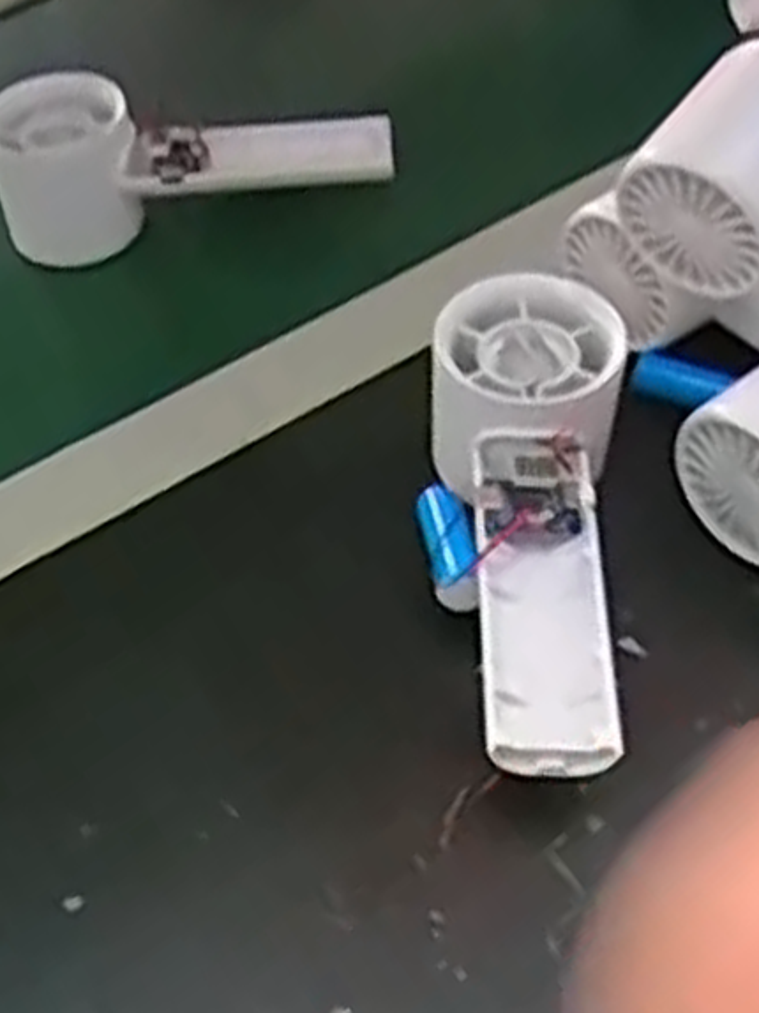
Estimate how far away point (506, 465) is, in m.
0.380
